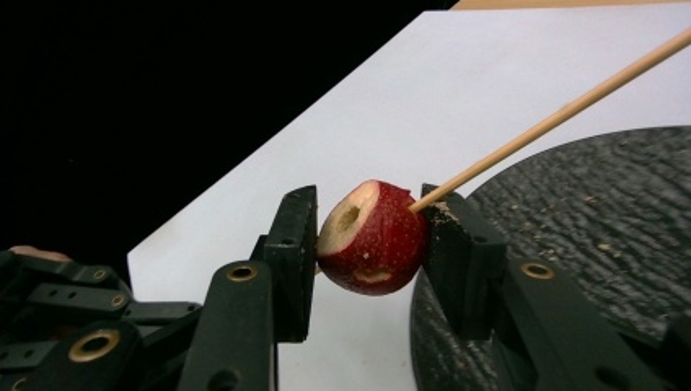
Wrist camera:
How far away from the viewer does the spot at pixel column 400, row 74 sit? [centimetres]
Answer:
~41.6 centimetres.
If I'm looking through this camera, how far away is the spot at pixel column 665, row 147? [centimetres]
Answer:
~17.9 centimetres.
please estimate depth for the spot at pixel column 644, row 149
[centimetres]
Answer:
~18.4 centimetres.
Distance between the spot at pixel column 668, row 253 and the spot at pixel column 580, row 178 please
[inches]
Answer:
~2.1 inches.
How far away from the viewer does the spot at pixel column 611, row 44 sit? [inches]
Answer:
~11.0 inches.
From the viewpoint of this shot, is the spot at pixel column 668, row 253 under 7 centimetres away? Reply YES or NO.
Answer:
NO.
